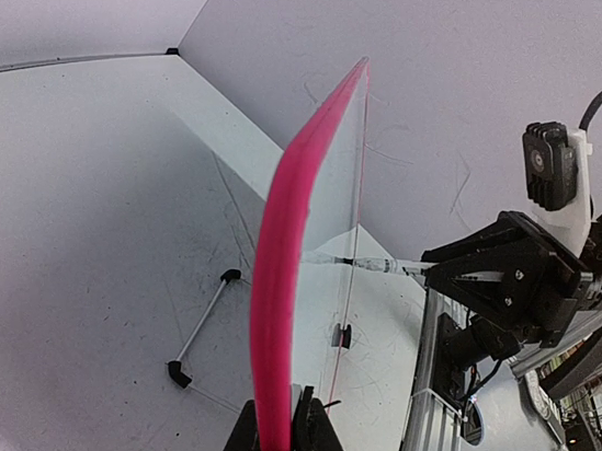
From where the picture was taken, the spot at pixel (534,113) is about 21.6 inches away.
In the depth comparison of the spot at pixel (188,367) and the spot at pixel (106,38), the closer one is the spot at pixel (188,367).
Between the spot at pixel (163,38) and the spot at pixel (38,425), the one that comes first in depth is the spot at pixel (38,425).
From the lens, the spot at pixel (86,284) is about 11.4 inches away.
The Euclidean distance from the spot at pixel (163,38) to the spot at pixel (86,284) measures 23.6 inches.
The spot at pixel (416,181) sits 26.5 inches from the camera.
